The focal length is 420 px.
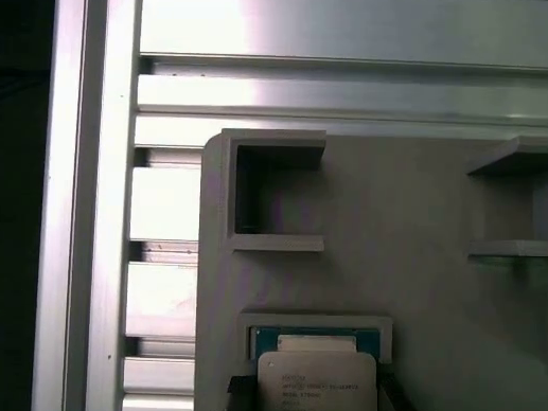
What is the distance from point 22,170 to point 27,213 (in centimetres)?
10.8

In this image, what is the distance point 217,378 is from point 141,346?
3.7cm

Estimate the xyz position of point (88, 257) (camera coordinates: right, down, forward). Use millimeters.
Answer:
(-78, 22, 180)

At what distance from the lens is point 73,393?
6.86 inches

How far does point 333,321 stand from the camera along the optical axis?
15.5cm

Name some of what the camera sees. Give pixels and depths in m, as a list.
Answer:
- grey plastic block [430, 287]: 0.165 m
- cpu [316, 408]: 0.144 m

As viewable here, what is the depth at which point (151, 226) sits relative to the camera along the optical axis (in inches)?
7.09

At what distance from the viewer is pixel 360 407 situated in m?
0.142

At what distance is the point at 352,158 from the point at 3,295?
1123 mm

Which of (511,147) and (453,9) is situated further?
(453,9)

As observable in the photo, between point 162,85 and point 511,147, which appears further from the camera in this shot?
point 162,85

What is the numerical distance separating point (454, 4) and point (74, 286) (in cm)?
20.3

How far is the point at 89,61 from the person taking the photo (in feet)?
0.612

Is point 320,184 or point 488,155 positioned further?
point 320,184

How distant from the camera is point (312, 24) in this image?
0.185 meters

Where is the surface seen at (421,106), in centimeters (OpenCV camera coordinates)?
(6.3, -4.3, 18.0)

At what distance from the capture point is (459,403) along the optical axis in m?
0.161

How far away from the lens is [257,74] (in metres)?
0.185
